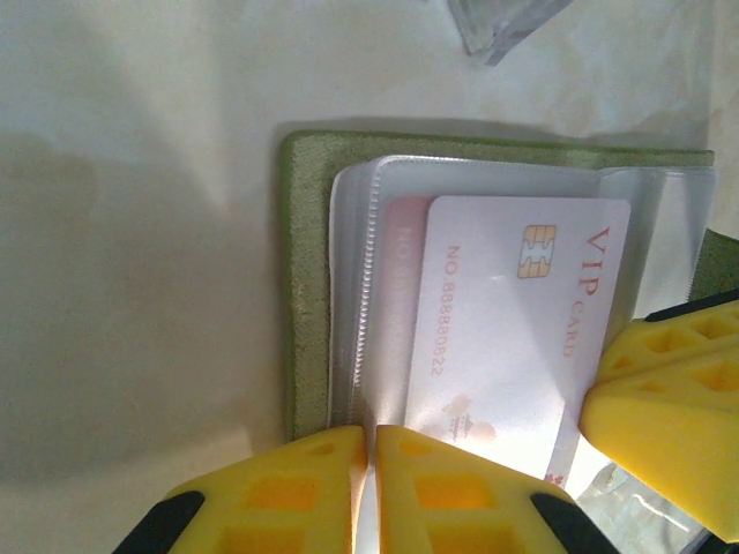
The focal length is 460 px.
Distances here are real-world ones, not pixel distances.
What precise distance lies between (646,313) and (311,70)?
12.9 cm

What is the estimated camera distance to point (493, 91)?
0.10m

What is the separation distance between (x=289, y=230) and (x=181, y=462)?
0.147 feet

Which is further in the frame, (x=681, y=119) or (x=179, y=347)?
(x=681, y=119)

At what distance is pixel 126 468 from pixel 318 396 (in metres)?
0.03

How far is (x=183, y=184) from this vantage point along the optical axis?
0.07m

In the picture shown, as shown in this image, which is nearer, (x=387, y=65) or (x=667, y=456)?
(x=387, y=65)

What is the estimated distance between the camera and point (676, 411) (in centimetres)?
9.9

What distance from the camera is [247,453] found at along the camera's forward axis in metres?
0.09

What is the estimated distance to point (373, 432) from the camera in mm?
88

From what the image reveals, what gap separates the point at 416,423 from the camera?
0.315 ft

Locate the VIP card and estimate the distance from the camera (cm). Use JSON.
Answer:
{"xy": [520, 335], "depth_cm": 10.2}

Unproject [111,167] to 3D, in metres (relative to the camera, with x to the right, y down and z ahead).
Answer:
(-0.035, -0.016, 0.062)

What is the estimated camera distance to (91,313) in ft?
0.21

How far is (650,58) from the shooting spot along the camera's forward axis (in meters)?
0.12

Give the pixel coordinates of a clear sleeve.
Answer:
(351, 289)

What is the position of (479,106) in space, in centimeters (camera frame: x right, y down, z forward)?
(2.5, -3.7, 9.6)

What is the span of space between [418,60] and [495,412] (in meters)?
0.08

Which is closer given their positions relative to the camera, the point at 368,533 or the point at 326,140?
the point at 326,140
